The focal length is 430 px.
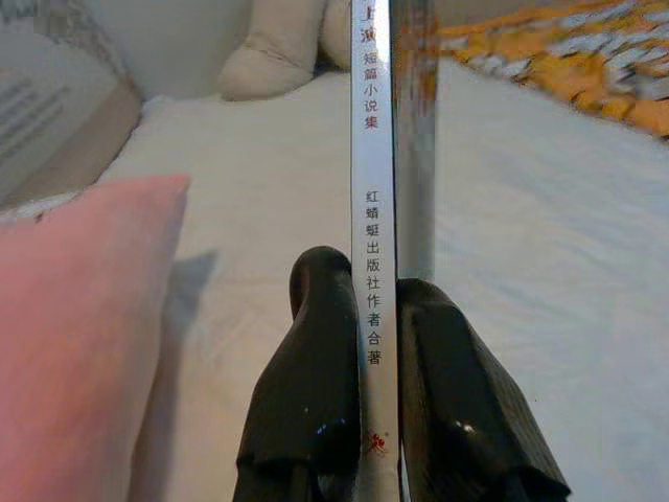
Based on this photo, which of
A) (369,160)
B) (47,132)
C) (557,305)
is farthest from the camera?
(47,132)

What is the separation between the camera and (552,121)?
63.5 centimetres

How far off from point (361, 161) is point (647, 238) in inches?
16.50

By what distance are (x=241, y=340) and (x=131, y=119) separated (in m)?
0.805

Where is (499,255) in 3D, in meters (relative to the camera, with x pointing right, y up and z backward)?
(0.157, -0.002, -0.412)

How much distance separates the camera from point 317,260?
91 mm

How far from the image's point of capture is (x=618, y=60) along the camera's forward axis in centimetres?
76.7

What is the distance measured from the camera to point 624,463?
0.246 meters

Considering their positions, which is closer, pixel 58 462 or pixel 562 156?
pixel 58 462

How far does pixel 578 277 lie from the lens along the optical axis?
0.370 metres

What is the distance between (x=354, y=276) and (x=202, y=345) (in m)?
0.325

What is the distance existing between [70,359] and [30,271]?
7.4 centimetres

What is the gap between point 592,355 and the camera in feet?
1.002

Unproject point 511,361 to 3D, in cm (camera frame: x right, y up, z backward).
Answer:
(12.8, -7.9, -31.2)

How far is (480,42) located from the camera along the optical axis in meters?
1.046

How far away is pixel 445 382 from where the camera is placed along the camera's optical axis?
0.063 metres

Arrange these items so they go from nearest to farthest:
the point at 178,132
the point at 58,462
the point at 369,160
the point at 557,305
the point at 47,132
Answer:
the point at 369,160, the point at 58,462, the point at 557,305, the point at 47,132, the point at 178,132

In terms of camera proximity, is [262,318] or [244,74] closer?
[262,318]

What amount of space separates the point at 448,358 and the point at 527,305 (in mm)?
322

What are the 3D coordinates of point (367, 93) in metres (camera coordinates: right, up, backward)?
(0.006, 0.034, -0.090)

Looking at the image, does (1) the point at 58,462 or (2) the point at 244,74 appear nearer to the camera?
(1) the point at 58,462

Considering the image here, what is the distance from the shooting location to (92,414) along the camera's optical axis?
21.6 cm

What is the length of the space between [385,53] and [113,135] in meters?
0.929
